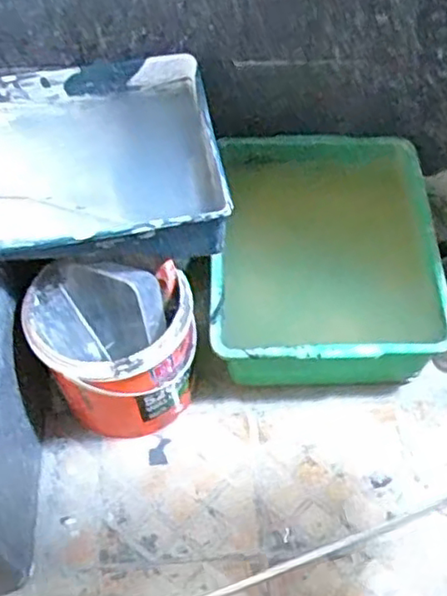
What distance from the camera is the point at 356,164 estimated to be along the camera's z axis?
1.013 metres

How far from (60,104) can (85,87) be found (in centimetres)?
3.9

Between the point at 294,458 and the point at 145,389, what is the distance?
223 millimetres

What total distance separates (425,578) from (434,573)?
0.041ft

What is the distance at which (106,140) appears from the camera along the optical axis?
0.844m

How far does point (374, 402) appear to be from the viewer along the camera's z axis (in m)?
0.884

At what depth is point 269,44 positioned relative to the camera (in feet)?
3.064

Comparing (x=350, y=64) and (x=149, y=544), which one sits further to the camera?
(x=350, y=64)

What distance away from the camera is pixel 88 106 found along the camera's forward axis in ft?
2.912

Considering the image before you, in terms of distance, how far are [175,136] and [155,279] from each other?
19.2 cm

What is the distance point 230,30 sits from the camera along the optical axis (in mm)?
918

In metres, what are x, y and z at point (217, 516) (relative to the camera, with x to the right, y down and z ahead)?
(-0.006, 0.274, 0.797)

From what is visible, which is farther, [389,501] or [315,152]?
[315,152]

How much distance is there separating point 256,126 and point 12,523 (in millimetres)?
646

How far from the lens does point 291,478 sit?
0.823 metres

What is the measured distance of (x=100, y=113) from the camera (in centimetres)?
87.9

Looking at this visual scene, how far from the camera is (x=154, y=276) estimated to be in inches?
30.66

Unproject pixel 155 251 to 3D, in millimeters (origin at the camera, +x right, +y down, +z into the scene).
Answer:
(-75, -50, 759)

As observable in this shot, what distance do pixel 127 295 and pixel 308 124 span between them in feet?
1.273

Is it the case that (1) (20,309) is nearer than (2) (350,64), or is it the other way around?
(1) (20,309)

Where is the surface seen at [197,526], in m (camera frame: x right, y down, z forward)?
(-0.031, 0.283, 0.789)
